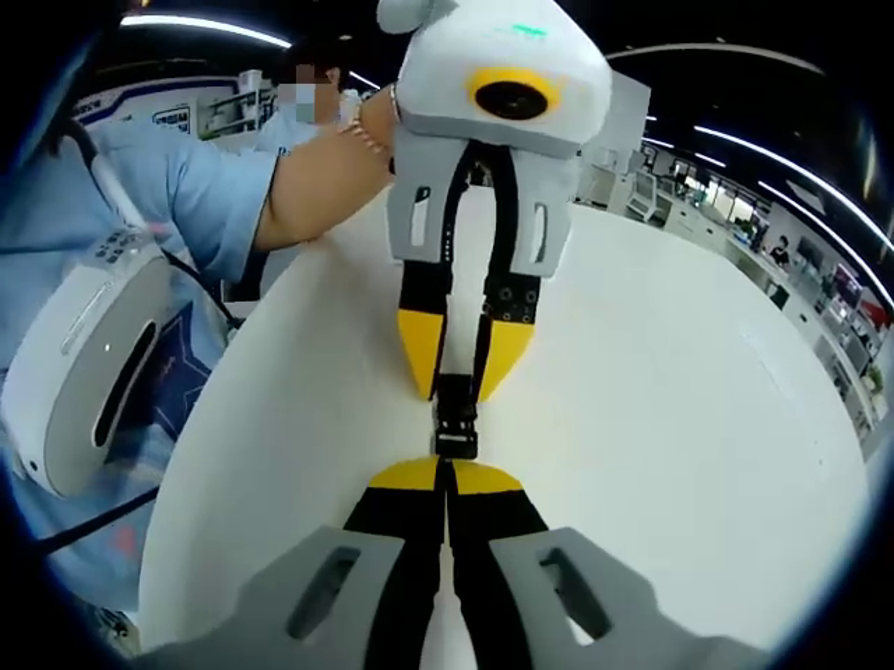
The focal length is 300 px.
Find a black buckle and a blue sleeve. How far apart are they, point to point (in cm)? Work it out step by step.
Black buckle: pixel (454, 412), depth ≈ 14.0 cm
Blue sleeve: pixel (213, 189), depth ≈ 18.1 cm
Gap in the image plane ≈ 27.5 cm
Depth gap = 18.1 - 14.0 = 4.1 cm
Total distance = sqrt(gap in the image plane^2 + depth gap^2) = sqrt(27.5^2 + 4.1^2) = 27.8 cm
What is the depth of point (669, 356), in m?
0.20
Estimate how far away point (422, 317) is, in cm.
13.3
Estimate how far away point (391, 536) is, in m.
0.06
